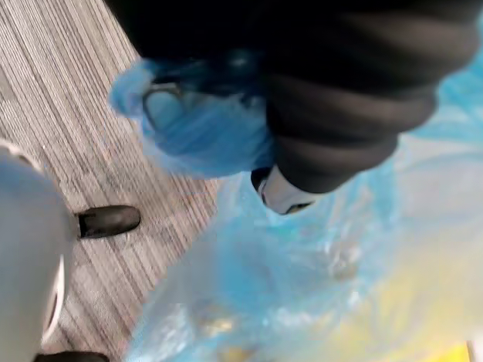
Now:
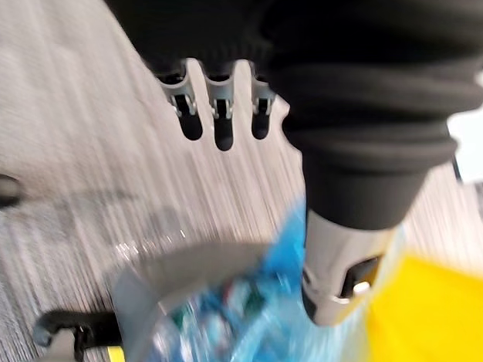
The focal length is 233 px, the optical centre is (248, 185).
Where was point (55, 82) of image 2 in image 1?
hidden
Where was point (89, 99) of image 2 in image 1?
hidden
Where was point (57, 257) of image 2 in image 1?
[170, 258]
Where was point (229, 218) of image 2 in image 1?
hidden
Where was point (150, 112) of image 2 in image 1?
hidden
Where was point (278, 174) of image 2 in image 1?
hidden
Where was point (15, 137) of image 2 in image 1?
[119, 167]
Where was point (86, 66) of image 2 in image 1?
hidden
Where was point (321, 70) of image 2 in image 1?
on the gripper
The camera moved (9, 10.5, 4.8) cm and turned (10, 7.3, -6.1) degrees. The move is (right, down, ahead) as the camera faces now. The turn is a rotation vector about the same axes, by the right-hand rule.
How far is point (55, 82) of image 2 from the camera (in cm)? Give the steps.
In image 1: hidden, so can't triangulate
Depth ~ 49.0 cm
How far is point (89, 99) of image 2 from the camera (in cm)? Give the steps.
In image 1: hidden, so can't triangulate
Depth ~ 52.3 cm
